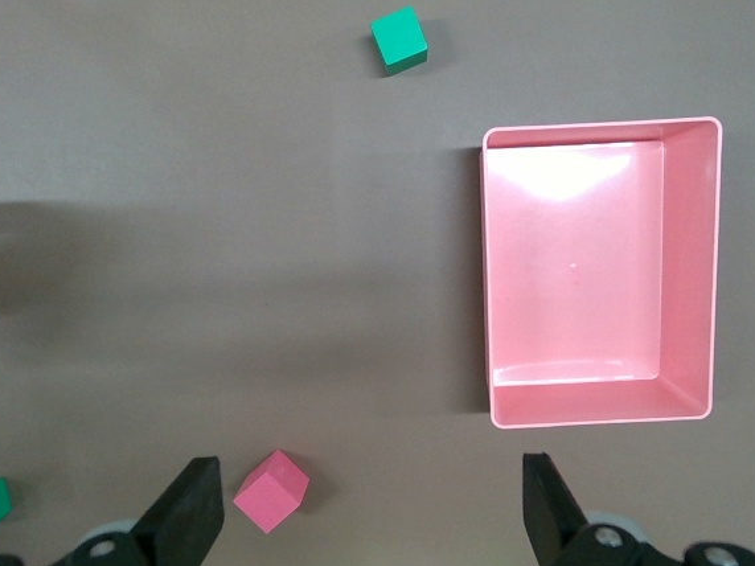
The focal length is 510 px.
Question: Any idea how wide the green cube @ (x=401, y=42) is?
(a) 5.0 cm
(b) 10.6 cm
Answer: a

